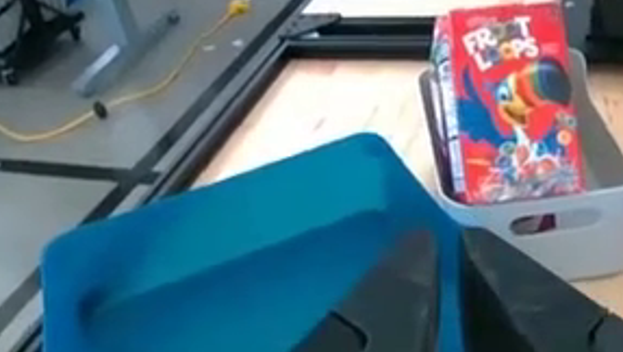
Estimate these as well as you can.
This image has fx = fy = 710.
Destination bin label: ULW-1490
For this photo, is point (185,42) or point (344,1) closer to the camera? Point (344,1).
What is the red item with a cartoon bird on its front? A Froot Loops cereal box
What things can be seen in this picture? Blue bin, cereal box, light grey bin, yellow cord, black gripper
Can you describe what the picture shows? A black gripper is over a blue bin, next to a light grey bin holding a red cereal box, with a yellow cord on the floor in the background.
Point (185,42) is how far from the point at (509,101)? About 280.6 centimeters.
How far is the point at (509,101) from where the picture was taken? About 41.5 centimeters.
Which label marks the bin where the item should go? ULW-1490
Depth check: is point (617,203) in front of point (341,146) from the camera's point of view? Yes.
